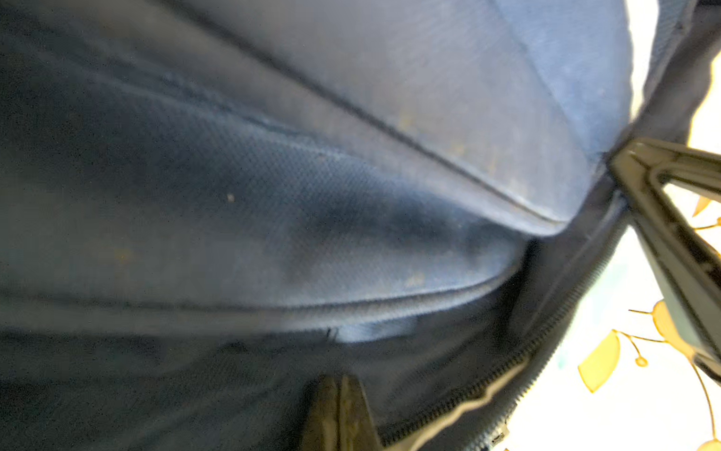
Please tell me the depth of the spot at [313, 448] as seen from the camera.
68 millimeters

Is the spot at [698, 171] further back in the scene than the spot at [509, 449]? Reply YES or NO.
NO

Estimate how far from the lens the spot at [640, 321] is.
549 millimeters

Distance from camera: which is greater, the spot at [658, 178] or the spot at [410, 447]?
the spot at [658, 178]

From this vantage point, how far off is the spot at [606, 63]?
93 millimeters

Report the point-to-point distance between the spot at [410, 447] and the spot at [606, 63].
117 millimeters

